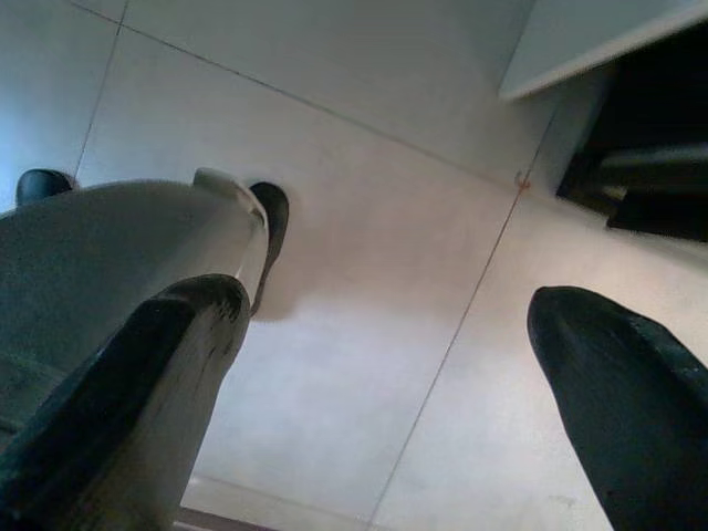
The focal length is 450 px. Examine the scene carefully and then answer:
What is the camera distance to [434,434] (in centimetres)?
68.2

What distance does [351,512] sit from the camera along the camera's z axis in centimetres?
69.9

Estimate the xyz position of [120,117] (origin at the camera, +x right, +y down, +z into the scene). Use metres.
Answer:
(-0.294, -0.179, 0.562)

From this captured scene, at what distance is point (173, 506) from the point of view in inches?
2.92

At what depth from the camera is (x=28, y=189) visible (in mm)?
560

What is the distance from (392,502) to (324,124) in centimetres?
57.9

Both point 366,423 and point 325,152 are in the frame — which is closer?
point 325,152

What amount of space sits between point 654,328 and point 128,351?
8.3cm

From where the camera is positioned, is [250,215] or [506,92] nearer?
[250,215]

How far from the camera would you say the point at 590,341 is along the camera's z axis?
7.8 cm

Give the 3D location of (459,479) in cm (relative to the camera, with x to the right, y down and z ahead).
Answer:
(16.6, 34.4, 70.0)

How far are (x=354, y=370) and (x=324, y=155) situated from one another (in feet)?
1.008

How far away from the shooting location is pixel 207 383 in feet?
0.271

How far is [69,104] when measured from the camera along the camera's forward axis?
55.4cm

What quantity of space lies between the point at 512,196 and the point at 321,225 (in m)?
0.262

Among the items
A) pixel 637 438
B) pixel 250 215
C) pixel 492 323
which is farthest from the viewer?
pixel 492 323

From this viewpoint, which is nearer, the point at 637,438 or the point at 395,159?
the point at 637,438

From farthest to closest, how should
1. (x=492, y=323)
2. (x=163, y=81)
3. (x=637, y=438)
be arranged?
(x=492, y=323)
(x=163, y=81)
(x=637, y=438)

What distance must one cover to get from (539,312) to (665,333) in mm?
27

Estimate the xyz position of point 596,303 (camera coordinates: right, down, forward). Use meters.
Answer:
(0.045, 0.008, 0.083)

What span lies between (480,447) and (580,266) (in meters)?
0.313

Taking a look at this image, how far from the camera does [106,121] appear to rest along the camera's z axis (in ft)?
1.841

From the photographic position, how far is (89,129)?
1.842 feet
